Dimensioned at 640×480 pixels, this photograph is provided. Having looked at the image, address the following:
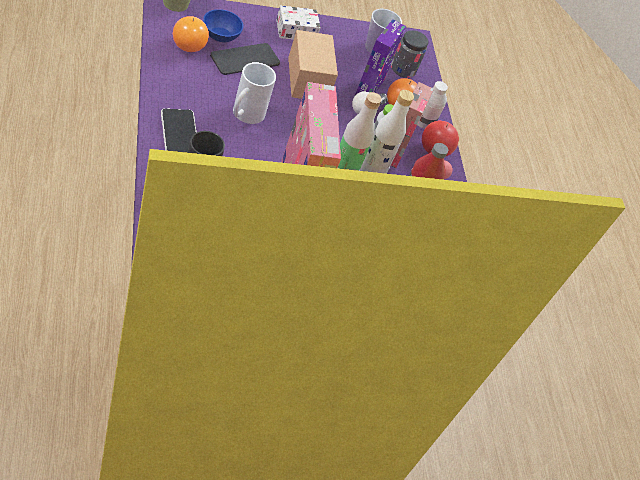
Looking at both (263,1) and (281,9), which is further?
(263,1)

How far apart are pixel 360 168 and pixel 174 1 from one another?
61.7 centimetres

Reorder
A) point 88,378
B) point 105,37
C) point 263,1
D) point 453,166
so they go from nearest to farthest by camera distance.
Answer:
point 453,166
point 88,378
point 105,37
point 263,1

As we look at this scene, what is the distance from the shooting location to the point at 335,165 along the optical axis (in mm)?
1546

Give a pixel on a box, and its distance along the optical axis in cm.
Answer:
[296, 21], 213.3 cm

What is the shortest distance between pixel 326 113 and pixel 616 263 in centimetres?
204.3

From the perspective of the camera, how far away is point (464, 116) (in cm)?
358.6

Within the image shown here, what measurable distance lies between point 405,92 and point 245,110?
359 mm

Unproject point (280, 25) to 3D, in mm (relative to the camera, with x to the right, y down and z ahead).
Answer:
(-95, -516, 2145)

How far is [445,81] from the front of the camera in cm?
369.1

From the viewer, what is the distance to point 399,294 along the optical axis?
1573 mm

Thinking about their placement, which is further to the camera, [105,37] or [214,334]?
[105,37]

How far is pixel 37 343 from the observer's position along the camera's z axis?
8.257 feet

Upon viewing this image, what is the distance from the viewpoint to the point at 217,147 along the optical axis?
1.788 m

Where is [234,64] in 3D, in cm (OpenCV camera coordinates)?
(-19.6, -40.2, 204.1)

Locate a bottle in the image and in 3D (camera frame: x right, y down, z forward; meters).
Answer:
[388, 136], at (0.141, -0.213, 1.833)

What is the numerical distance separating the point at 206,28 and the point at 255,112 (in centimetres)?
24.9

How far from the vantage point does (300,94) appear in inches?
79.87

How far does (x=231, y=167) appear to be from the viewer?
126.8 centimetres
